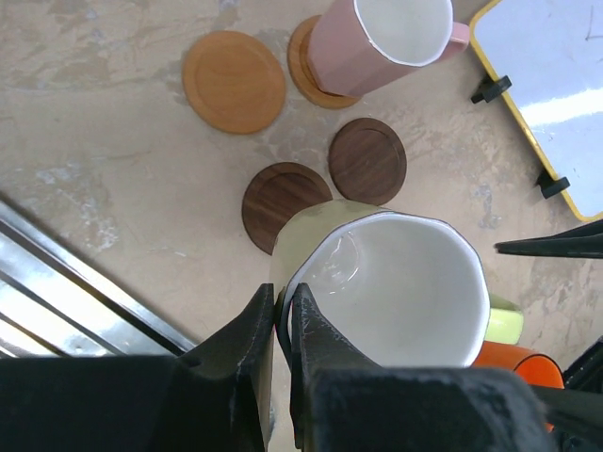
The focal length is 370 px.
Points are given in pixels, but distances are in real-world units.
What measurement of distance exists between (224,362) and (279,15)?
35.2cm

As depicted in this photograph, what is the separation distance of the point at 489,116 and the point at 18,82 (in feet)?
1.534

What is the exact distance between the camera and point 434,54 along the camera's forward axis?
0.264 meters

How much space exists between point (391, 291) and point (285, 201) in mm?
172

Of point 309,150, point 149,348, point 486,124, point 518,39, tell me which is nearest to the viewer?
point 149,348

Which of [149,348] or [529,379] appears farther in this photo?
[529,379]

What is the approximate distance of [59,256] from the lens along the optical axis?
0.274m

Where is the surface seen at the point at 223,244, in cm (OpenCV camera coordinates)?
(-7.3, 1.3, 32.6)

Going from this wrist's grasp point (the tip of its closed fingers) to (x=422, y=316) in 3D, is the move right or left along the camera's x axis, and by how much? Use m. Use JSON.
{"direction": "right", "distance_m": 0.062}

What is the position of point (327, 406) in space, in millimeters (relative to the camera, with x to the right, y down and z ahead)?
(2, 15, 31)

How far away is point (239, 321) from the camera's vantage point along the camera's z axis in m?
0.100

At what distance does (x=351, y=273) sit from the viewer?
219 millimetres

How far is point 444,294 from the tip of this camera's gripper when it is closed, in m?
0.070

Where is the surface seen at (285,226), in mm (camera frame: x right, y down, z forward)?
(-14, -2, 250)

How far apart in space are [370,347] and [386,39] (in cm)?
26.3

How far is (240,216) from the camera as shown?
1.085 ft

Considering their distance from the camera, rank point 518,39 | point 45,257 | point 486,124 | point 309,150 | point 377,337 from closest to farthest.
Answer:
point 377,337, point 45,257, point 309,150, point 518,39, point 486,124

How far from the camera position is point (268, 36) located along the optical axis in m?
0.338

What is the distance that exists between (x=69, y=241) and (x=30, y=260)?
0.028m

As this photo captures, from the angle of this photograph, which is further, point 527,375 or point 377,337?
point 527,375

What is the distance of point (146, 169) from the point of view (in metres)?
0.302

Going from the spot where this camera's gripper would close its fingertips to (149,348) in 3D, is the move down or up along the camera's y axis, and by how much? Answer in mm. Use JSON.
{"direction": "down", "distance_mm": 75}

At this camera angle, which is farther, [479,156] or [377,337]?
[479,156]

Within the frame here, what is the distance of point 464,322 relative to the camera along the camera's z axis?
151 mm

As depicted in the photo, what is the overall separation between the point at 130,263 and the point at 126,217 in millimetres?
37

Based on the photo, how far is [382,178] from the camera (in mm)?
378

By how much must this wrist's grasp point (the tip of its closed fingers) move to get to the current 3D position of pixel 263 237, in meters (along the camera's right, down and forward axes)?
(-0.031, -0.017, 0.185)
